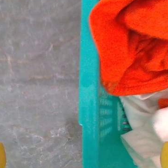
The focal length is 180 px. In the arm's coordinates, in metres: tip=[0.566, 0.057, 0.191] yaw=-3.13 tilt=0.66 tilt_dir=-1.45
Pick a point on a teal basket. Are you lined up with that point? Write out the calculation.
Teal basket: at (90, 111)
Spot straight below the gripper: (89, 138)
Offset right in the image ≈ 0.001 m
Offset up in the image ≈ 0.022 m
Image right, in the arm's axes = (cos(yaw), sin(yaw)) = (cos(-3.13), sin(-3.13)) = (-1.000, -0.012)
Image up, in the arm's axes = (-sin(yaw), cos(yaw)) = (0.012, -1.000)
Move = offset right × image right + offset up × image up = 0.001 × (-1.000, -0.012) + 0.022 × (0.012, -1.000) = (-0.001, -0.022) m
Goal = tip + move = (0.566, 0.057) + (-0.001, -0.022) = (0.565, 0.035) m
Distance to move = √((-0.001)² + (-0.022)²) = 0.022 m
Lined up (within 0.02 m)? 0.022 ≥ 0.02, so no
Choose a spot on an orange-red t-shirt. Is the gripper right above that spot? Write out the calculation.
Orange-red t-shirt: at (164, 32)
Spot straight below the gripper: (89, 138)
Offset right in the image ≈ 0.064 m
Offset up in the image ≈ 0.085 m
Image right, in the arm's axes = (cos(yaw), sin(yaw)) = (cos(-3.13), sin(-3.13)) = (-1.000, -0.012)
Image up, in the arm's axes = (-sin(yaw), cos(yaw)) = (0.012, -1.000)
Move = offset right × image right + offset up × image up = 0.064 × (-1.000, -0.012) + 0.085 × (0.012, -1.000) = (-0.063, -0.086) m
Goal = tip + move = (0.566, 0.057) + (-0.063, -0.086) = (0.503, -0.029) m
Distance to move = √((-0.063)² + (-0.086)²) = 0.107 m
Lined up (within 0.02 m)? 0.107 ≥ 0.02, so no
